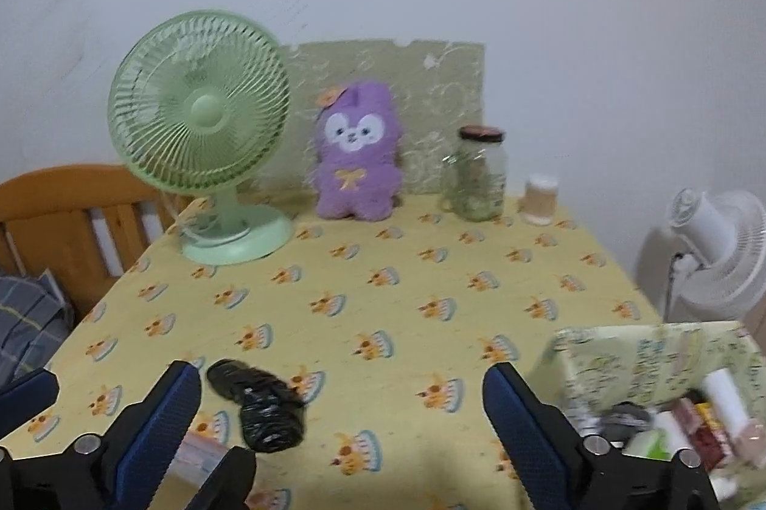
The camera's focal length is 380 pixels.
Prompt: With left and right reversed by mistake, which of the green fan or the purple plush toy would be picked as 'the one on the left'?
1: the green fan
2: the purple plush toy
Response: 2

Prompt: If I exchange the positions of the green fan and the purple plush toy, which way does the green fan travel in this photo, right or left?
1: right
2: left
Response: 1

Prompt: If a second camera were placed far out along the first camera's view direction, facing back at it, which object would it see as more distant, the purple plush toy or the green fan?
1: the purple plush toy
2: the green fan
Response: 2

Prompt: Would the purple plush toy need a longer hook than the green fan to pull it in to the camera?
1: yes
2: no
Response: 1

